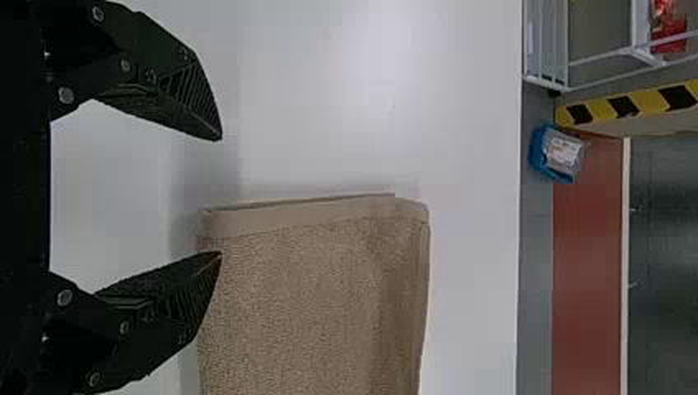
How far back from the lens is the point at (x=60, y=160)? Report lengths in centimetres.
The scene depth at the point at (x=60, y=160) is 18 centimeters.
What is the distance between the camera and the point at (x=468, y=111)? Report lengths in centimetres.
The distance from the camera to the point at (x=468, y=111) comes out to 34 centimeters.
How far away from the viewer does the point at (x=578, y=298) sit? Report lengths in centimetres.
From the lens, the point at (x=578, y=298) is about 205 centimeters away.
